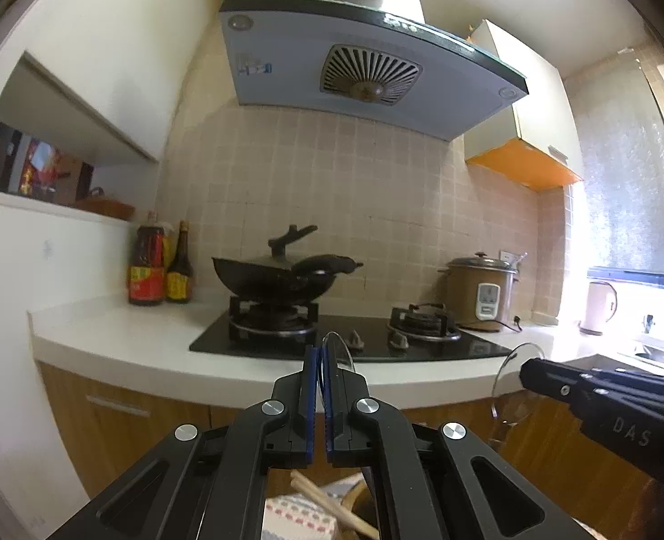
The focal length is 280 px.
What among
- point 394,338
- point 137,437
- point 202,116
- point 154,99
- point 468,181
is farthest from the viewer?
point 468,181

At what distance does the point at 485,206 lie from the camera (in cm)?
111.2

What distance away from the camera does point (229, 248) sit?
0.92 metres

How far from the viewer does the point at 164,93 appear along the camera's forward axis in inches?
28.14

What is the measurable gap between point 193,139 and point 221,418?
0.96 m

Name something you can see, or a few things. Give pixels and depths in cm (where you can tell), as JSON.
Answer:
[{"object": "range hood", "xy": [367, 67], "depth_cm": 69.6}, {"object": "clear plastic spoon", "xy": [338, 353]}]

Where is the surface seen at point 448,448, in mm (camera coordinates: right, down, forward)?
(32, 48, 59)

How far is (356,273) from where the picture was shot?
1007 mm

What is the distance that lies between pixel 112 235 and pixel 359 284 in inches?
33.29

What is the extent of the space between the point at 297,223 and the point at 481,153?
2.699 feet

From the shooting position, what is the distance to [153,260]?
71.4cm

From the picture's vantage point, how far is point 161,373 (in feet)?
1.10

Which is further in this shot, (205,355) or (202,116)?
(202,116)

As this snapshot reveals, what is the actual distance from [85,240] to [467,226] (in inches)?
53.01

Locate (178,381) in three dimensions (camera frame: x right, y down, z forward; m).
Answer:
(-0.226, 0.163, 0.342)

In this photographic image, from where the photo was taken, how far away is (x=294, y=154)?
0.95 m

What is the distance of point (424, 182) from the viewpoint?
105.0cm

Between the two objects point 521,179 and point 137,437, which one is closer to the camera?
point 137,437
